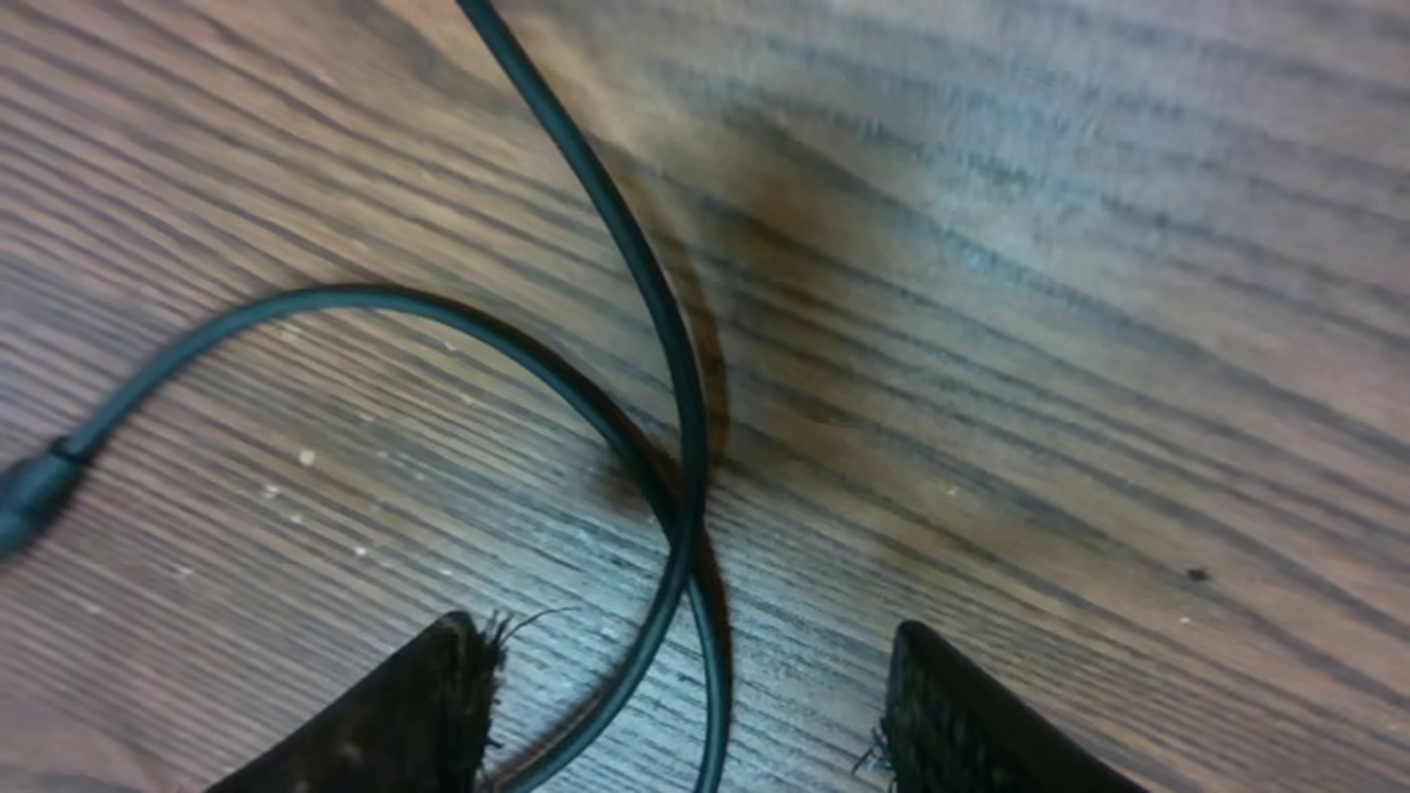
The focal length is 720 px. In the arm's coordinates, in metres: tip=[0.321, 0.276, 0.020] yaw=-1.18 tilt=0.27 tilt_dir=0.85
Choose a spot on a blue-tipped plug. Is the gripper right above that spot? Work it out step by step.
Blue-tipped plug: pixel (40, 481)
Going straight down, the gripper lands at: (718, 569)
Offset right in the image ≈ -0.130 m
Offset up in the image ≈ 0.010 m
Image right, in the arm's axes = (cos(yaw), sin(yaw)) = (cos(-1.18), sin(-1.18)) = (0.381, -0.925)
Image up, in the arm's axes = (-sin(yaw), cos(yaw)) = (0.925, 0.381)
Move = offset right * image right + offset up * image up = -0.130 * (0.381, -0.925) + 0.010 * (0.925, 0.381) = (-0.040, 0.124) m
Target = tip + move = (0.321, 0.276) + (-0.040, 0.124) = (0.281, 0.400) m
Length of the move = sqrt((-0.040)^2 + 0.124^2) = 0.130 m
Lined up (within 0.02 m)? 0.130 >= 0.02, so no
